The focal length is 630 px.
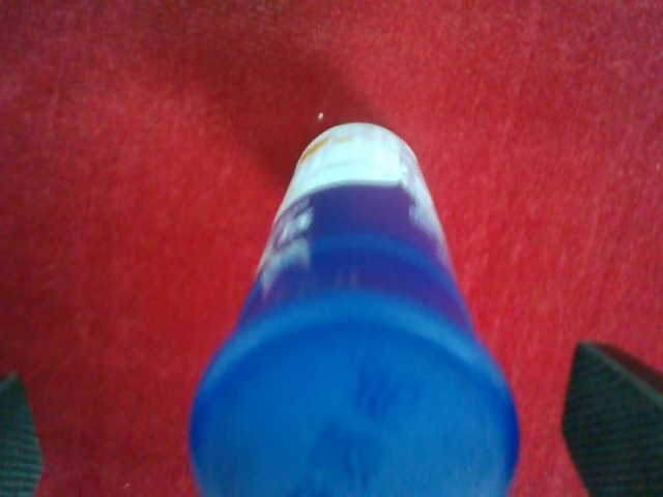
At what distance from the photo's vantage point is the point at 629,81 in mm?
246

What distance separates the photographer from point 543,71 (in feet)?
0.805

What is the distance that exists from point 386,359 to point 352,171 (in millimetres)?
87

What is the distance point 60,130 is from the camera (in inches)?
10.17

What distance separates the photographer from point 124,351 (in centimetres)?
29.0

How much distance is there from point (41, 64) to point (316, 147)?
116 mm

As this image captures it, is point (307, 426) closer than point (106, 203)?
Yes

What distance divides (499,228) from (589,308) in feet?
0.180

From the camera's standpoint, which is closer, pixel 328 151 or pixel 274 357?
pixel 274 357

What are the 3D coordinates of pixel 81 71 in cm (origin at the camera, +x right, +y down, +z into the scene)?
(-10.0, -7.4, 25.0)

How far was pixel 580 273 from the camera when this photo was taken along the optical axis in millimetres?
272

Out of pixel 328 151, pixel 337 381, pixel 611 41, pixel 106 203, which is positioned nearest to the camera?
pixel 337 381

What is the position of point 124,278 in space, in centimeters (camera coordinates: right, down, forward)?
(-9.3, 0.7, 27.8)

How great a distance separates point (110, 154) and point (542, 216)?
0.179 metres

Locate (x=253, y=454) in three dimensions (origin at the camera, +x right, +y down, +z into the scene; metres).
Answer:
(-0.012, 0.028, 0.091)

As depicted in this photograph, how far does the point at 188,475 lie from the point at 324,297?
24.8cm

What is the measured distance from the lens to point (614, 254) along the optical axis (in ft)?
0.882

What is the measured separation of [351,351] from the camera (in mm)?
90

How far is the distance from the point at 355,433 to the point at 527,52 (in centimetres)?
19.8

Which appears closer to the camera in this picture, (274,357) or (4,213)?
(274,357)

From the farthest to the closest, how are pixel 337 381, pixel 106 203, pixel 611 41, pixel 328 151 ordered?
pixel 106 203 → pixel 611 41 → pixel 328 151 → pixel 337 381

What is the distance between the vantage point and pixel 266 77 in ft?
0.817

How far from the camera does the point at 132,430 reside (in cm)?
30.4
